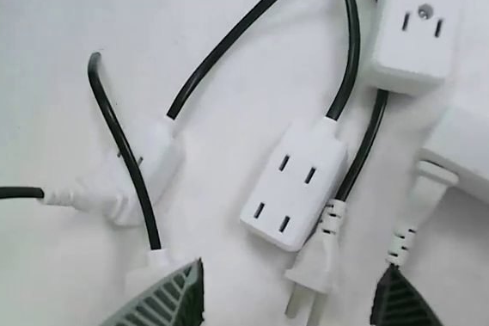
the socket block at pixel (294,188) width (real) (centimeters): 2.8
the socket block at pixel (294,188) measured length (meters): 0.053
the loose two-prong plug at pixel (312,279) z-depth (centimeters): 15.2
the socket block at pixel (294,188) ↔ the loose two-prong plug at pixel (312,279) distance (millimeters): 36
